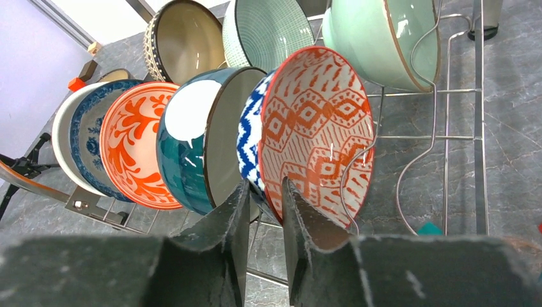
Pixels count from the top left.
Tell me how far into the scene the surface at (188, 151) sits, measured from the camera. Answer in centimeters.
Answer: 15.2 cm.
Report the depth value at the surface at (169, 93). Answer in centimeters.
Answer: 25.0 cm.
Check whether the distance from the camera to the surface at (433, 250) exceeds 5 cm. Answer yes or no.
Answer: No.
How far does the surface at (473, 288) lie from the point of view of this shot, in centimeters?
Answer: 3.1 cm.
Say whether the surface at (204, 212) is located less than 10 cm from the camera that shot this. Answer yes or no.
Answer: No.
